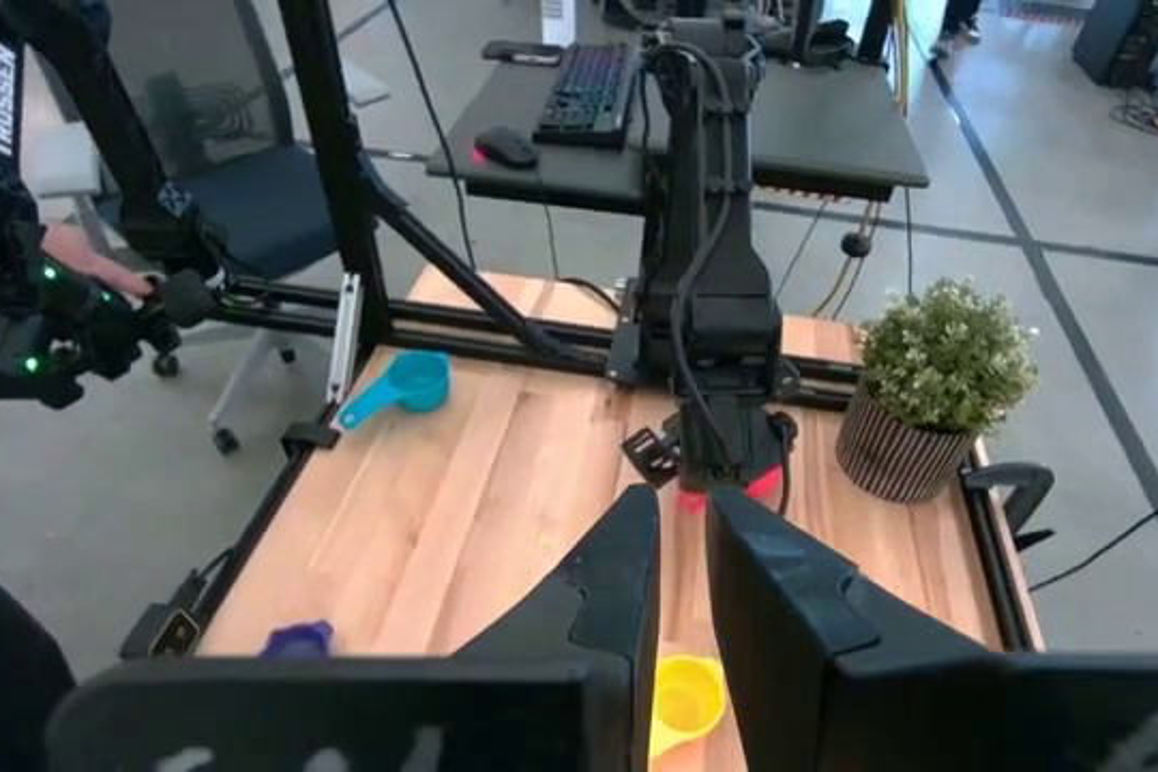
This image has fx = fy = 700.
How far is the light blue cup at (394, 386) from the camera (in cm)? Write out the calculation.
True span ~ 10.5 cm
Edges: (358, 395), (450, 374)
Apparent span = sqrt((450 - 358)**2 + (395 - 374)**2) = 94 px
Depth = focal length * true span / apparent span = 700 * 10.5 / 94 = 78.2 cm
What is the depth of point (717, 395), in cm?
53.7
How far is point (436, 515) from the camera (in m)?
0.716
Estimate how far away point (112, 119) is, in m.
0.701
